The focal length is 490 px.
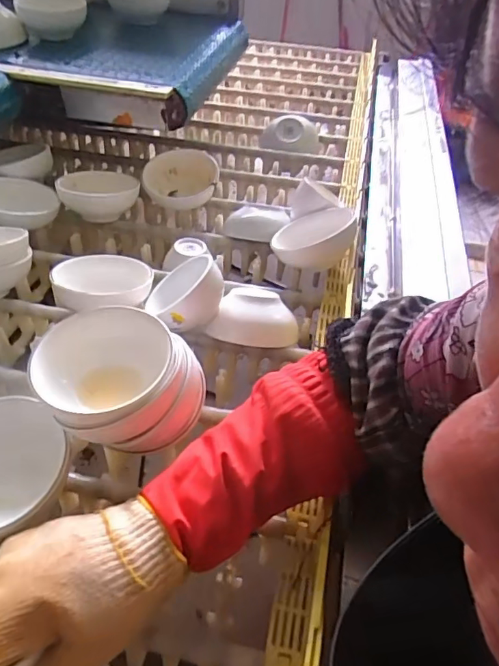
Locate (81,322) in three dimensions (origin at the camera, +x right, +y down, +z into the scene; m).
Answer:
(-0.149, -0.009, 0.437)

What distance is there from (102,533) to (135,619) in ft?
0.183

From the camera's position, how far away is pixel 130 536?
1.057ft

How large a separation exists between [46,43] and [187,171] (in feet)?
1.094

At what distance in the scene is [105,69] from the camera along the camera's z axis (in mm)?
762

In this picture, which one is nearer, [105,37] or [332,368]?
[332,368]

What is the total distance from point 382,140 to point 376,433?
741 millimetres

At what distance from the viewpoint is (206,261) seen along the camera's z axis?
567 millimetres

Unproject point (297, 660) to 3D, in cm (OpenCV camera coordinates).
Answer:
(3.3, 22.7, 34.2)

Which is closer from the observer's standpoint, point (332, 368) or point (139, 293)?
point (332, 368)

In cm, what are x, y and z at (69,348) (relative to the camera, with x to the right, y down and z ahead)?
(-15.7, 1.3, 43.0)

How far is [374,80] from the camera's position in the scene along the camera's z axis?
3.698 ft

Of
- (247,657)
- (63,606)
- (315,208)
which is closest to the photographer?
(63,606)

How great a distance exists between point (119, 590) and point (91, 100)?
69.9 cm

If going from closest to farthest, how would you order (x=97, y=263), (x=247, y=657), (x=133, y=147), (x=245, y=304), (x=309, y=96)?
(x=247, y=657) → (x=245, y=304) → (x=97, y=263) → (x=133, y=147) → (x=309, y=96)

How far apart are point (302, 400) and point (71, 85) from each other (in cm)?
64.4

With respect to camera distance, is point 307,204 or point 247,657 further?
point 307,204

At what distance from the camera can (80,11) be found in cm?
82.8

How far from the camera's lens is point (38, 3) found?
32.02 inches

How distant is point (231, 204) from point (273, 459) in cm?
52.8

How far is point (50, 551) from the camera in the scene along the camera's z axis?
0.309m

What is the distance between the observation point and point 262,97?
1114mm

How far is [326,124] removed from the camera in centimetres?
101.1
